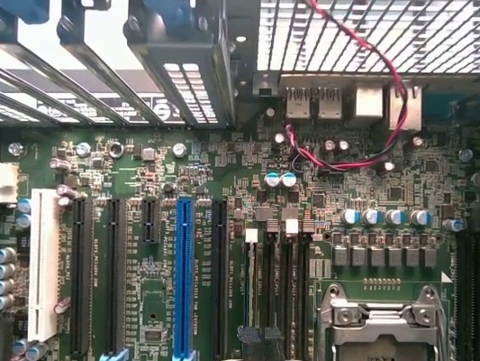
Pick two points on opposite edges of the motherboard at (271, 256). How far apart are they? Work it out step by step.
Actual size: about 26.4 cm
Edges: (16, 266), (455, 249)
Size in pixels = sqrt((455 - 16)^2 + (266 - 249)^2) = 439 px
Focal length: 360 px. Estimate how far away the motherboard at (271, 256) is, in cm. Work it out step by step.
Distance from the camera = focal length * actual size / size in pixels = 360 * 26.4 / 439 = 21.6 cm
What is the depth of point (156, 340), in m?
0.211
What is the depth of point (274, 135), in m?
0.214
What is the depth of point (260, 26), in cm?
13.3
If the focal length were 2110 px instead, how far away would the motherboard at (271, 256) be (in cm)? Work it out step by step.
Distance from the camera = focal length * actual size / size in pixels = 2110 * 26.4 / 439 = 126.9 cm
